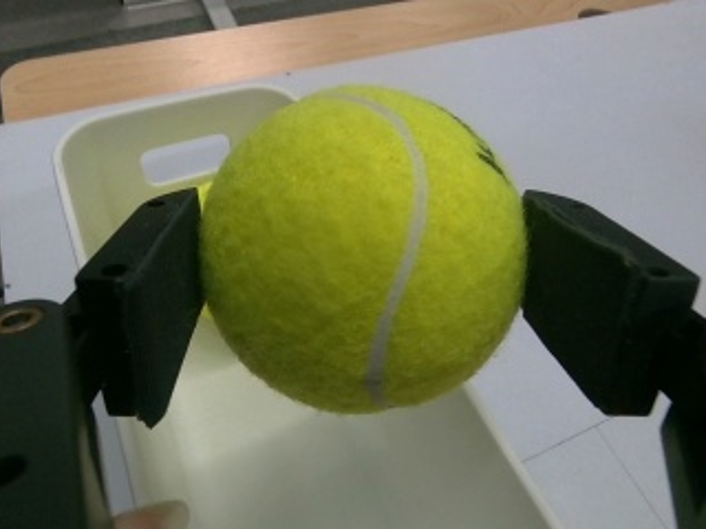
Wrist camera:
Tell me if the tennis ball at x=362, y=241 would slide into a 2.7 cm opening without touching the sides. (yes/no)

No.

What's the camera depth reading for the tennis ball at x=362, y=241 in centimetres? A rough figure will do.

About 7 cm.

